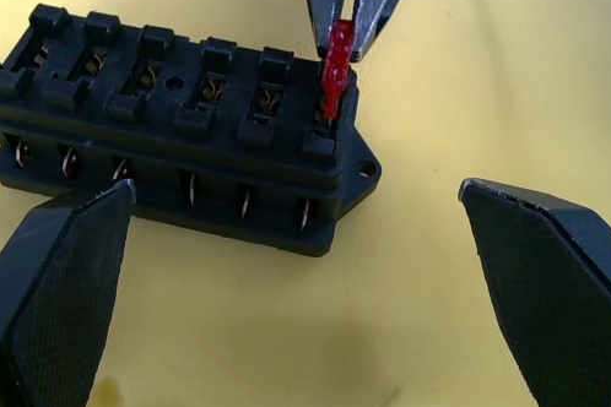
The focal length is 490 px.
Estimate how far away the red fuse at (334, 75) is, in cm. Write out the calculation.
Actual size ≈ 2.3 cm
Edge pixels: (330, 119), (341, 19)
Size in pixels = sqrt((341 - 330)^2 + (119 - 19)^2) = 101 px
Depth = focal length * actual size / size in pixels = 490 * 2.3 / 101 = 11.2 cm
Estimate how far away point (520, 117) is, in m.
0.159
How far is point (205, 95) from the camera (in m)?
0.127
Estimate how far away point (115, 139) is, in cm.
11.8
